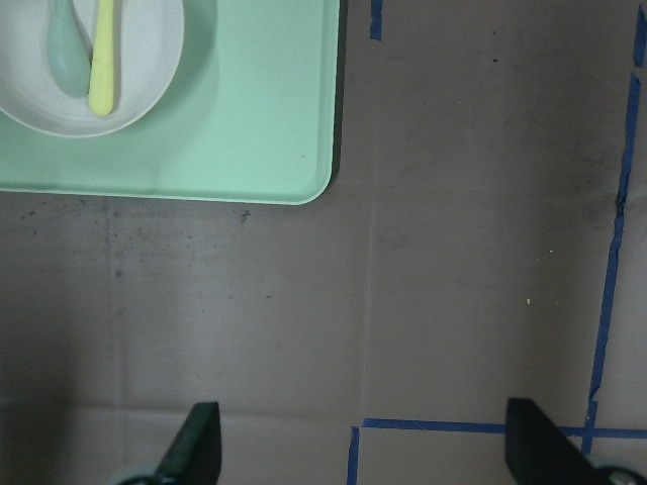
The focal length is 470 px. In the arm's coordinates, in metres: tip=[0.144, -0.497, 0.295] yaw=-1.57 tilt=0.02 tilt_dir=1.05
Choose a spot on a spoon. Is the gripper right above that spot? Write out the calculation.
Spoon: at (68, 55)
Where the gripper would land: (347, 276)
Gap right in the image ≈ -0.246 m
Gap up in the image ≈ 0.209 m
Image right, in the arm's axes = (cos(yaw), sin(yaw)) = (cos(-1.57), sin(-1.57)) = (0.001, -1.000)
Image up, in the arm's axes = (-sin(yaw), cos(yaw)) = (1.000, 0.001)
Move = gap right * image right + gap up * image up = -0.246 * (0.001, -1.000) + 0.209 * (1.000, 0.001) = (0.209, 0.246) m
Target = tip + move = (0.144, -0.497) + (0.209, 0.246) = (0.353, -0.251) m
Length of the move = sqrt(0.209^2 + 0.246^2) = 0.323 m
Lined up (within 0.02 m)? 0.323 >= 0.02, so no
